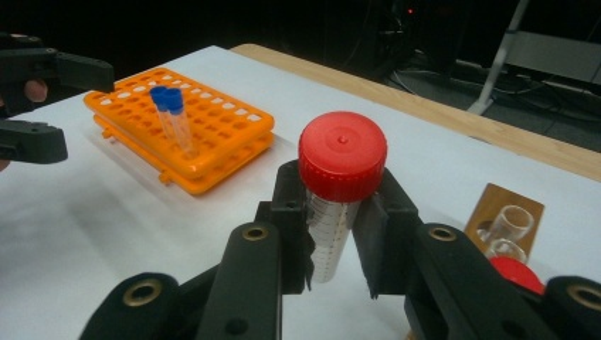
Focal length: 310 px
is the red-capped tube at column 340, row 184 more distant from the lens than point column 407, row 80 Nope.
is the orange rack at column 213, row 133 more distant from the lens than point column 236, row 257 Yep.
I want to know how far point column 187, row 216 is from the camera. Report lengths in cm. 31.1
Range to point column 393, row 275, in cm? 7.7
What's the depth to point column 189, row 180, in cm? 31.5
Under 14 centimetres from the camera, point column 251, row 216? Nope.
